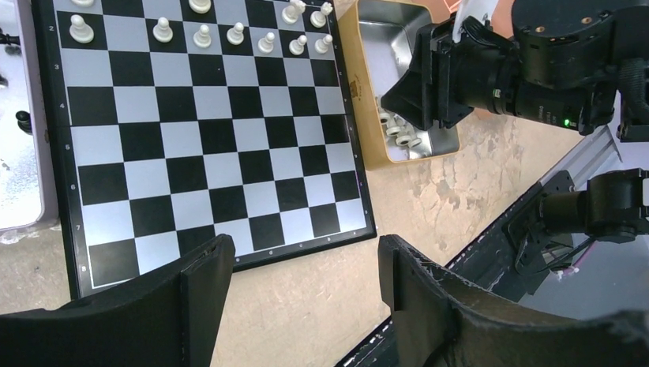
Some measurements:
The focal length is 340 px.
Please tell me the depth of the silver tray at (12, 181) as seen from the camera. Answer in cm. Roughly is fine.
26

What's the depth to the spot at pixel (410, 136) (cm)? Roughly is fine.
42

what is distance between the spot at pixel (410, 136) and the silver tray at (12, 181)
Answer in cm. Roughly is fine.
39

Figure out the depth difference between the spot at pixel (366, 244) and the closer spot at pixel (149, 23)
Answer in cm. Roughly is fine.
9

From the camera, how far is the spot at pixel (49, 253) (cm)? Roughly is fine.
26

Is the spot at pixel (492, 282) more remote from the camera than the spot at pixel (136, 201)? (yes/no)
yes

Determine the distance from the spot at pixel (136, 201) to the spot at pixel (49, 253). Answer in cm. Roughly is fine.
7

